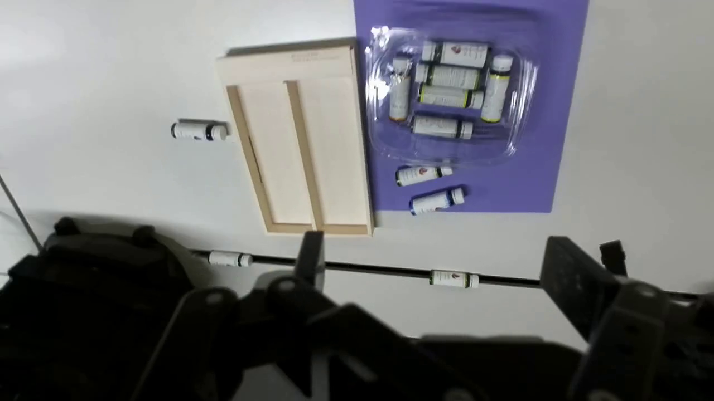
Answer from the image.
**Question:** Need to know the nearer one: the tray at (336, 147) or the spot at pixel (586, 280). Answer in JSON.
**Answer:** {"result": "spot at pixel (586, 280)"}

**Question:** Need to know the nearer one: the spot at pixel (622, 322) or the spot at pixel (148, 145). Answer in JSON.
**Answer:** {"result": "spot at pixel (622, 322)"}

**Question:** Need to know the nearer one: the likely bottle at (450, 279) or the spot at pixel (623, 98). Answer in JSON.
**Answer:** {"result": "spot at pixel (623, 98)"}

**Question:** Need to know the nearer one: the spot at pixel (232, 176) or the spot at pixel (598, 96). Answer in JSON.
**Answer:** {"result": "spot at pixel (598, 96)"}

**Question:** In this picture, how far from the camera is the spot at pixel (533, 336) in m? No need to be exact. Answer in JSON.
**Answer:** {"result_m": 0.74}

